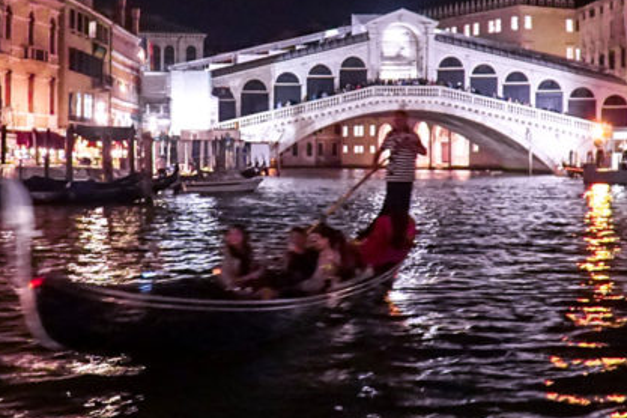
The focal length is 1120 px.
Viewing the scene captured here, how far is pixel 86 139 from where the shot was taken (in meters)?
53.3

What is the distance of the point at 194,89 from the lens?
67339mm

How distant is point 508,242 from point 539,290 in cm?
651

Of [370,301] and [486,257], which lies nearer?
[370,301]

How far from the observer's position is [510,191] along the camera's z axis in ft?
134

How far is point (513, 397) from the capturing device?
727cm

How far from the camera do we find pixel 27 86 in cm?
4935

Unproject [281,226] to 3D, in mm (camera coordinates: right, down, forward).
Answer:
(-663, 346, 23254)

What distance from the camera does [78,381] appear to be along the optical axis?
300 inches

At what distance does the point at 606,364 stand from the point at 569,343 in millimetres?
884

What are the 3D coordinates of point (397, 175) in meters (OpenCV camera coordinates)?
(0.85, -0.35, 11.34)

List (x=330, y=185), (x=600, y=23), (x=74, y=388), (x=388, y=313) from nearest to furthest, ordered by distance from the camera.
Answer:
(x=74, y=388) → (x=388, y=313) → (x=330, y=185) → (x=600, y=23)

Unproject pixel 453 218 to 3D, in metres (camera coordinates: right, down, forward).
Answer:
(3.13, 0.20, 25.30)

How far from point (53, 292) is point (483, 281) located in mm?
6935

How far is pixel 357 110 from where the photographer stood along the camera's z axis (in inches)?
2337

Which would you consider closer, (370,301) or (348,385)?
(348,385)

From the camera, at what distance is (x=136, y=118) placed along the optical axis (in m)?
70.8

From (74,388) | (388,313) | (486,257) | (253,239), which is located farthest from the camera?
(253,239)

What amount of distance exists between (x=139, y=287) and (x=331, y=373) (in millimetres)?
1490

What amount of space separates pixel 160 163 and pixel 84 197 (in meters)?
26.7

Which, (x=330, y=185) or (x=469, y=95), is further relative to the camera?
(x=469, y=95)

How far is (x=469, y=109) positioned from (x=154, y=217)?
120 ft

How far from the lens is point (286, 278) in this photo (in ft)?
30.1
